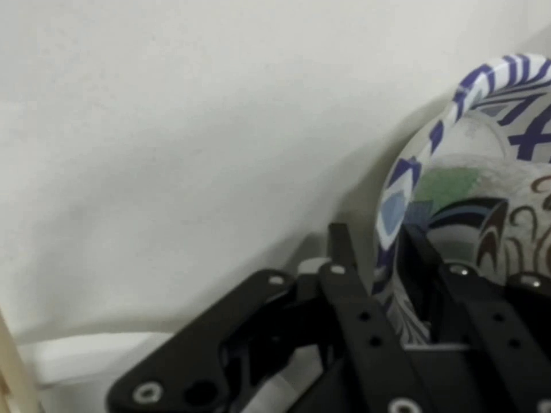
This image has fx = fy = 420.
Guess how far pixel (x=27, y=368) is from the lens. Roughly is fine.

That's 13 cm.

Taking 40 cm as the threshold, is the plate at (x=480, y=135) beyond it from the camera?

no

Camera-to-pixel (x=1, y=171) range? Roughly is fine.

12 cm, roughly.

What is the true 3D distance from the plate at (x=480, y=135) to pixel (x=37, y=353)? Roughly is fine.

Just about 21 cm.

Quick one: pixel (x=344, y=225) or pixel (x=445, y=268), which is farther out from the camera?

Pixel (x=344, y=225) is the more distant one.

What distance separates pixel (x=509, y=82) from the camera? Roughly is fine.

Depth: 16 cm.

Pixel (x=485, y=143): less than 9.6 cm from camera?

no

